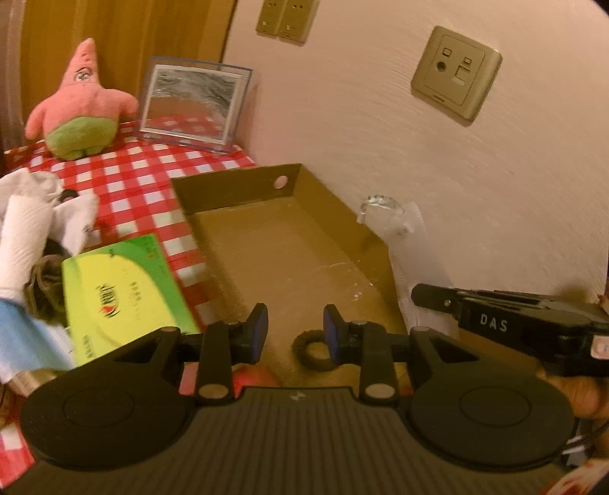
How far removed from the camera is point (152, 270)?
0.207 meters

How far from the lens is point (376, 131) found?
1.076 ft

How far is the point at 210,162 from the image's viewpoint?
50.3 cm

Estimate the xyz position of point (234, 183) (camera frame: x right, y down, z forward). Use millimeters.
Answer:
(-90, -83, 395)

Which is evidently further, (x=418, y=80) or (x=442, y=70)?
(x=418, y=80)

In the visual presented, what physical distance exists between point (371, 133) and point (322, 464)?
14.03 inches

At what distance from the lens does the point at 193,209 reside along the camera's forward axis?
1.238 feet

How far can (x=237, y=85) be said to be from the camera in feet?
1.546

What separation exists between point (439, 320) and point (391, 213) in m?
0.096

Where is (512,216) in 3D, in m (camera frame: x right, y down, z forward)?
(0.210, -0.025, 0.220)

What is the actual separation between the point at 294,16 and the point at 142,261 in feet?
1.452

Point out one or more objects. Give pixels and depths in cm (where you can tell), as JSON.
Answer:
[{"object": "dark hair tie", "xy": [314, 350]}, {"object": "cardboard tray", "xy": [236, 190], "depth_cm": 40.6}, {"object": "box", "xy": [267, 244], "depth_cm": 38.0}, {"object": "wall", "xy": [438, 160], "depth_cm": 27.4}]

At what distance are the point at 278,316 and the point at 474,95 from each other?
31.3cm

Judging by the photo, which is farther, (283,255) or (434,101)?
(283,255)

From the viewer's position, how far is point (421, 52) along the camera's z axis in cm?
24.3

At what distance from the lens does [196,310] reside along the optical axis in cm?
28.3

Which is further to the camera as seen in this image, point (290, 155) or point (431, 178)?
point (290, 155)

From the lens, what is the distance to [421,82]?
0.835 ft
